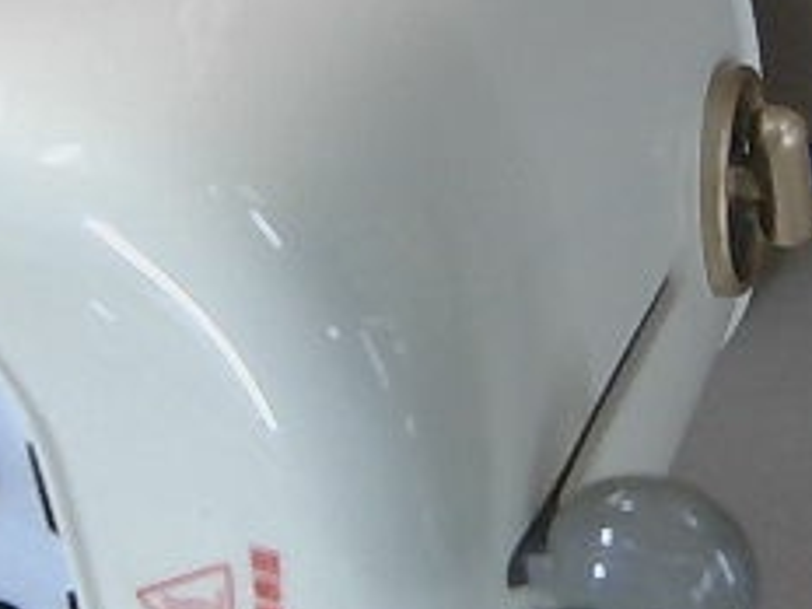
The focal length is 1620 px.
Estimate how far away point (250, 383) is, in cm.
16.6
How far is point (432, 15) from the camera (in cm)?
19.9
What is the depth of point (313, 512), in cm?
17.0
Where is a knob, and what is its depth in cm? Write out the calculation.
Pixel: (638, 561)
Endpoints: (554, 525), (757, 592)
Apparent span = √((757 - 554)² + (592 - 525)²) = 214 px
Real span ≈ 2.4 cm
Distance = focal length · real span / apparent span = 1620 · 2.4 / 214 = 18.2 cm
